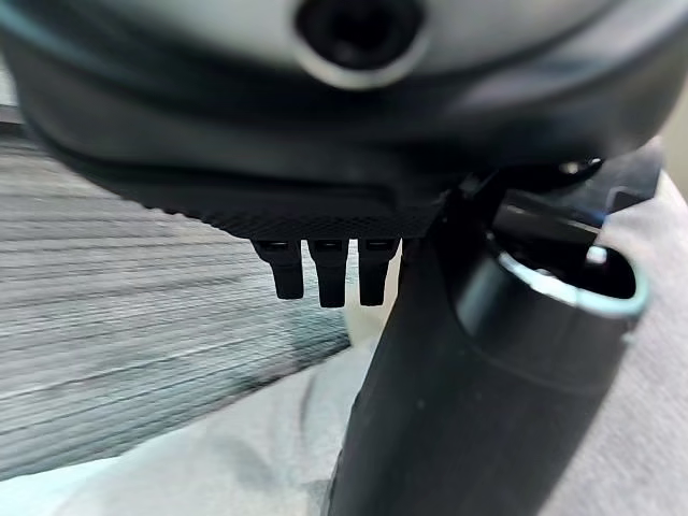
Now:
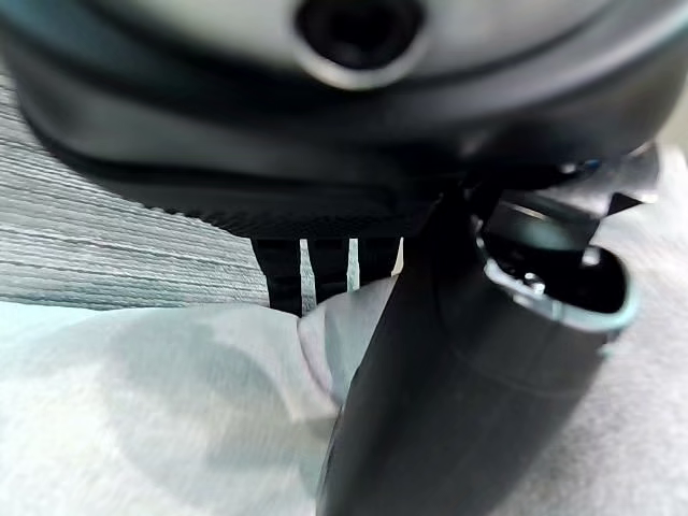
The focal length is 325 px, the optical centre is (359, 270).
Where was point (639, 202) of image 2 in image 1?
on the gripper
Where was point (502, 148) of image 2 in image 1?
on the gripper
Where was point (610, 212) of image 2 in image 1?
on the gripper
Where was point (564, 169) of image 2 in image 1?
on the gripper
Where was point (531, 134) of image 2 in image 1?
on the gripper
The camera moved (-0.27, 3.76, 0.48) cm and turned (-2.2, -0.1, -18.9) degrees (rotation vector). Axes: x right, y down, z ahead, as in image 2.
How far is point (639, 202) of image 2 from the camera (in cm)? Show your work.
In image 1: it moves with the camera, so can't triangulate
Depth ~ 6.2 cm
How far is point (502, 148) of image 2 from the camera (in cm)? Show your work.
In image 1: it moves with the camera, so can't triangulate
Depth ~ 5.3 cm
